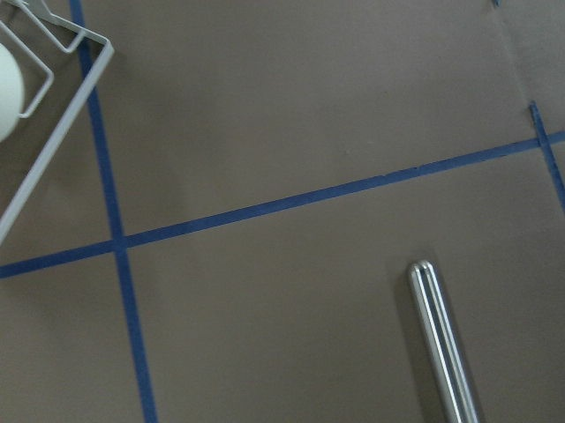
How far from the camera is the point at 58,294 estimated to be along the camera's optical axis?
0.326 meters

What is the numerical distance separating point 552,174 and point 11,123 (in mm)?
449

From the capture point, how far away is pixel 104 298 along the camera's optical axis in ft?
1.081

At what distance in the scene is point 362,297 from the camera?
13.88 inches

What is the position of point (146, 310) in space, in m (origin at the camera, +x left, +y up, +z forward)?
(0.110, -0.078, 0.332)

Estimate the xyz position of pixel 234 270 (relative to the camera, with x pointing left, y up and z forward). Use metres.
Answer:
(0.041, -0.047, 0.345)

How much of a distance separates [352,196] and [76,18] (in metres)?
0.293

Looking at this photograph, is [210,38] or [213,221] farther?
[210,38]

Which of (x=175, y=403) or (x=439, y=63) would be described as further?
(x=439, y=63)

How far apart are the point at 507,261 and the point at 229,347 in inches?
10.15

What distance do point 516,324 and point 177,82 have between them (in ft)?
1.214

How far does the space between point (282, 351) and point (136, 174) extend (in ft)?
0.629

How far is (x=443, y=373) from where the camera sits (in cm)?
33.6

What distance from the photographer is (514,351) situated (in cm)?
35.9

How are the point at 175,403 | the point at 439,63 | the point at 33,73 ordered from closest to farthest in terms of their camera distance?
the point at 175,403
the point at 33,73
the point at 439,63

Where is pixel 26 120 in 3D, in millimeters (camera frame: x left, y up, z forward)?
(216, 79, 343)

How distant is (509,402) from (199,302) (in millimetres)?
279

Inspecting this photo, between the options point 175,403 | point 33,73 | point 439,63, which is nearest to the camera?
point 175,403

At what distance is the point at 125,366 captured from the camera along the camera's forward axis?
0.323m

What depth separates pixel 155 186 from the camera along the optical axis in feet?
1.143

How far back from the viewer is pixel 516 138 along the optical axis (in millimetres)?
393

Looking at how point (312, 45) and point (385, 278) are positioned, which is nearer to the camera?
point (385, 278)

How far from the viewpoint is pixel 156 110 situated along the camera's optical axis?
0.359m
